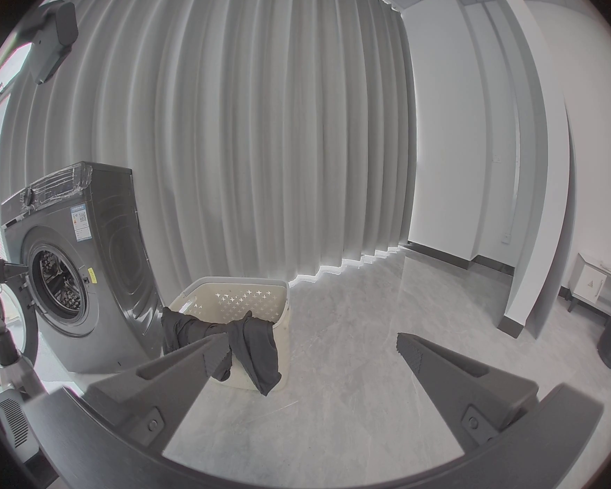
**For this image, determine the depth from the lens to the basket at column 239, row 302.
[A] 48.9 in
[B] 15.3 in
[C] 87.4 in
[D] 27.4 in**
[D] 27.4 in

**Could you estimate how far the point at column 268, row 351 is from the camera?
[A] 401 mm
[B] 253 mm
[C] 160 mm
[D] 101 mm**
[A] 401 mm

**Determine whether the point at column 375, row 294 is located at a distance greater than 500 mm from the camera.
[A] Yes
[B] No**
[A] Yes

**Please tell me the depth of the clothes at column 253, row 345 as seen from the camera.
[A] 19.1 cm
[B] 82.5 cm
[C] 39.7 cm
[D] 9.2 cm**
[C] 39.7 cm

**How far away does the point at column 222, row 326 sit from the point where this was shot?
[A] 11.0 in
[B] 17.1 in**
[B] 17.1 in

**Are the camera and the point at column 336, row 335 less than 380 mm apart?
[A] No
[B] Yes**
[A] No

